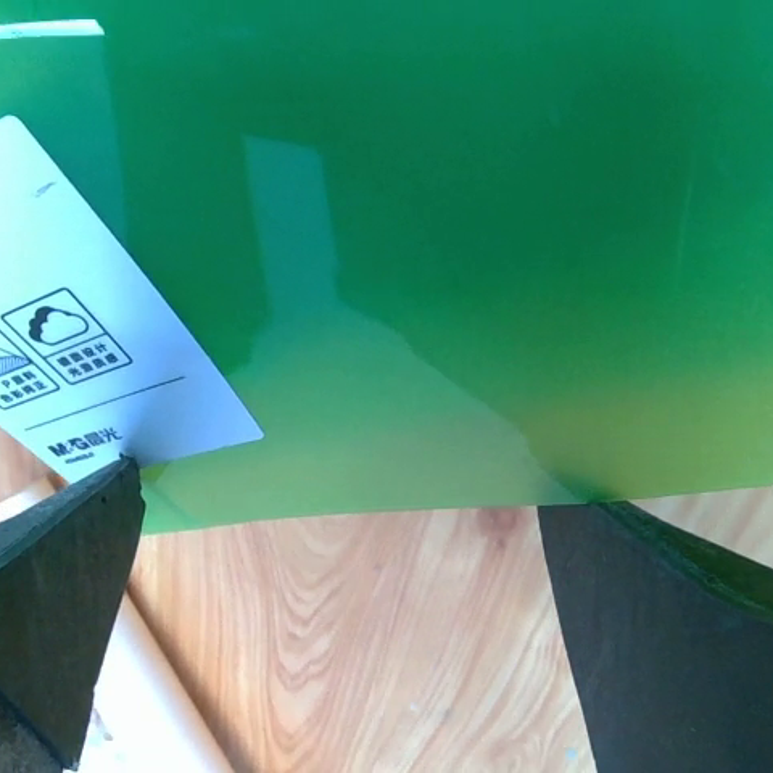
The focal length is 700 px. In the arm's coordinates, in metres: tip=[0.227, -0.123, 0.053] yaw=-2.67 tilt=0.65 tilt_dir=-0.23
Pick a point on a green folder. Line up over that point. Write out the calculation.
Green folder: at (572, 250)
Spot straight below the gripper: (339, 474)
Error right in the picture ≈ 0.043 m
Error up in the picture ≈ 0.059 m
Picture right, in the arm's axes = (cos(yaw), sin(yaw)) = (cos(-2.67), sin(-2.67)) = (-0.891, -0.454)
Picture up, in the arm's axes = (-sin(yaw), cos(yaw)) = (0.454, -0.891)
Move = error right * picture right + error up * picture up = 0.043 * (-0.891, -0.454) + 0.059 * (0.454, -0.891) = (-0.012, -0.072) m
Goal = tip + move = (0.227, -0.123) + (-0.012, -0.072) = (0.215, -0.195) m
Length of the move = sqrt((-0.012)^2 + (-0.072)^2) = 0.073 m
Lined up already (within 0.02 m)? 0.073 >= 0.02, so no
